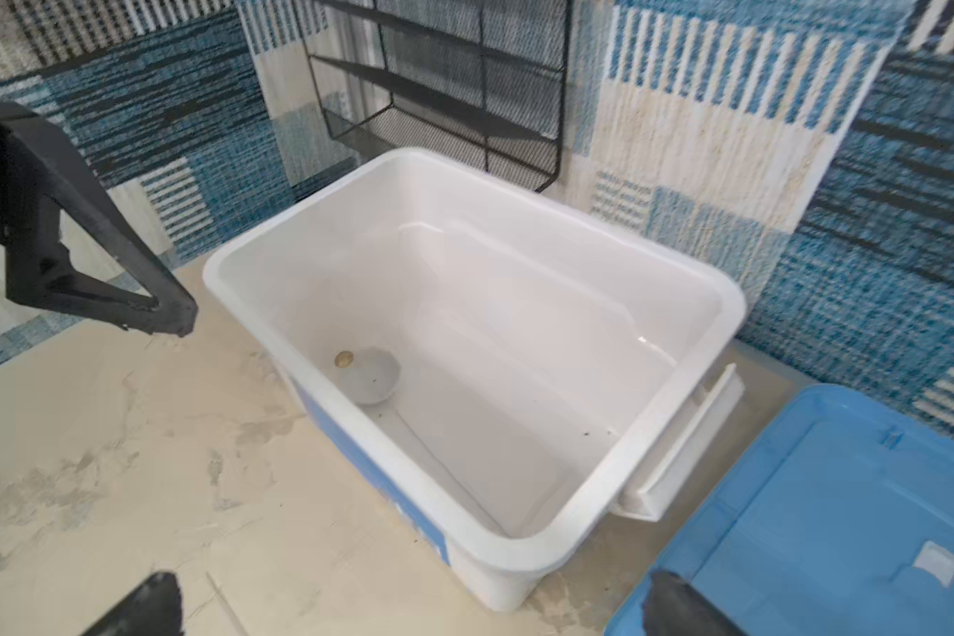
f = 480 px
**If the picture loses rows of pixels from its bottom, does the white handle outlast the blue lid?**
yes

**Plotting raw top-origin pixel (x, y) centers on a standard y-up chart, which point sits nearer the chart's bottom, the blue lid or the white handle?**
the white handle

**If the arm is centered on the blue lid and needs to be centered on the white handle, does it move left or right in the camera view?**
left

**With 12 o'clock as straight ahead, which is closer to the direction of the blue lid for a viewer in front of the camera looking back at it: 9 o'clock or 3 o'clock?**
9 o'clock

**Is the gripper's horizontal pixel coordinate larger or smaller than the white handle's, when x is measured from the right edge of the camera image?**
larger

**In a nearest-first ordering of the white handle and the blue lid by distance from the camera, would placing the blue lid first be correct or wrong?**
wrong

